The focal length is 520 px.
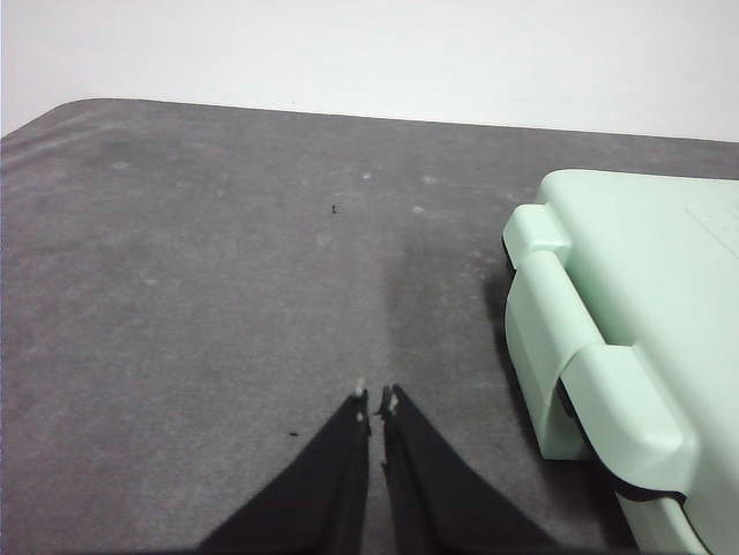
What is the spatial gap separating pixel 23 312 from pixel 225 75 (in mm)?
441

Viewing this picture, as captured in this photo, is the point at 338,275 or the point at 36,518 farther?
the point at 338,275

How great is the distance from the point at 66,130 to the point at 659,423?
2.007 feet

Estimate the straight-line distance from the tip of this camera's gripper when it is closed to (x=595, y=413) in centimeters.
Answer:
10.1

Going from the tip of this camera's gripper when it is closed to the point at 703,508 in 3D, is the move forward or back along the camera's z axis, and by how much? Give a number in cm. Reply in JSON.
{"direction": "forward", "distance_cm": 3.8}

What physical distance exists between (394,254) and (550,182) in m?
0.128

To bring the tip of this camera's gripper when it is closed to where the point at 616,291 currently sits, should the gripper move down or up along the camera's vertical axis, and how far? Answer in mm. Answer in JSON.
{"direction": "up", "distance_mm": 24}

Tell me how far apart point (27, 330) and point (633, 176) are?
14.62 inches

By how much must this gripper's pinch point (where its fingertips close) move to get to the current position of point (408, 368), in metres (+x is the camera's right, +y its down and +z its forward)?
(0.016, 0.021, 0.173)

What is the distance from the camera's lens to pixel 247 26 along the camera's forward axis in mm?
623

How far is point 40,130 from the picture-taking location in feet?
1.823

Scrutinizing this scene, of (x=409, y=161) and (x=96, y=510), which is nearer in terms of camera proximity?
(x=96, y=510)

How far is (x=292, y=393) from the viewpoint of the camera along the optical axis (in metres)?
0.273

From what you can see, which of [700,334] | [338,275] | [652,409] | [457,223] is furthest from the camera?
[457,223]

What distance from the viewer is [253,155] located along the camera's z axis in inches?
21.40

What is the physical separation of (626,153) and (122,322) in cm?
58.8

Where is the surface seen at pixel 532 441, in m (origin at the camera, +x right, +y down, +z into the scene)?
(0.076, 0.080, 0.260)

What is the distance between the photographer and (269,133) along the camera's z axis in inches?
23.91

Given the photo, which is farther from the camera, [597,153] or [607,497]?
[597,153]

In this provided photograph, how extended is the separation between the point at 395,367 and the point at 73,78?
0.601 meters

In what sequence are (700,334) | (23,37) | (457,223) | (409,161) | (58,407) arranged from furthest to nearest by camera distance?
1. (23,37)
2. (409,161)
3. (457,223)
4. (58,407)
5. (700,334)

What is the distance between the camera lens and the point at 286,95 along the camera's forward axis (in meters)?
0.671

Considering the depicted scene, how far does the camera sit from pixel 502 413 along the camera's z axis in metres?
0.273

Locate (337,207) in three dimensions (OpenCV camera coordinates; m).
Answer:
(-0.036, -0.062, 0.460)

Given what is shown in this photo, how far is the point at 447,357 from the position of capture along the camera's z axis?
0.306 m

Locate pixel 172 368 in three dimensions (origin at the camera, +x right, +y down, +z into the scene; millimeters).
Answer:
(-110, 48, 281)

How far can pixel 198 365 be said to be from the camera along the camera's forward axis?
284 mm
